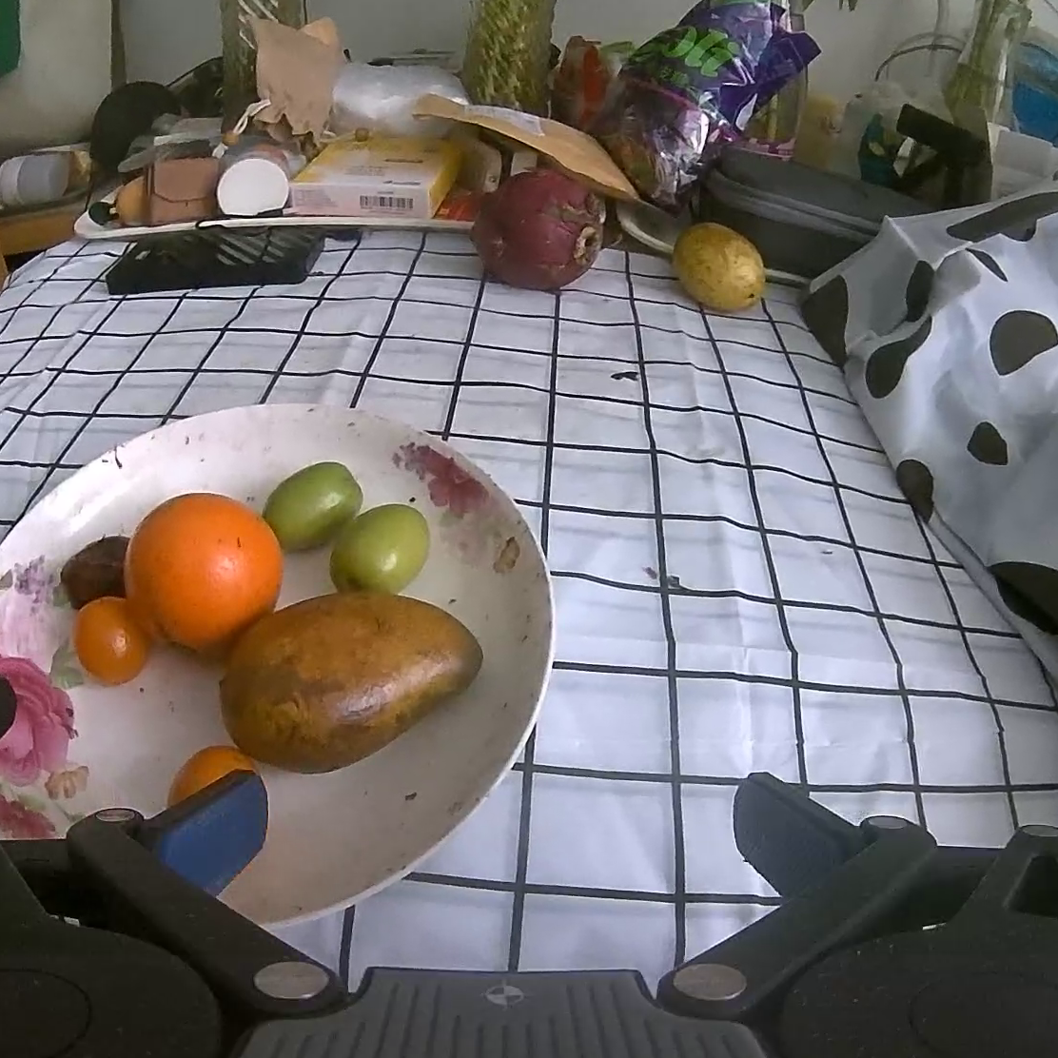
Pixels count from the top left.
<question>In a horizontally mirrored copy of this shot, the brown mango sits on which side of the yellow fruit at 715,263, left or right?</question>
<answer>Right.</answer>
<question>The brown mango gets reached by a sideways scan starting at the image centre if the scan goes which way, left or right?</question>
<answer>Left.</answer>
<question>Applying a synthetic depth-of-field filter focused right near the lens, which would lose more detail, the brown mango or the yellow fruit at 715,263?</question>
<answer>The yellow fruit.</answer>
<question>If pixel rows were numbered from the bottom of the photo upward, which of the yellow fruit at 715,263 or the brown mango would sit on a lower-numbered row?</question>
<answer>The brown mango.</answer>
<question>Which half of the frame is the better place to drop a tool that must not touch the part of the white floral plate at 81,748, left or right?</question>
<answer>Right.</answer>
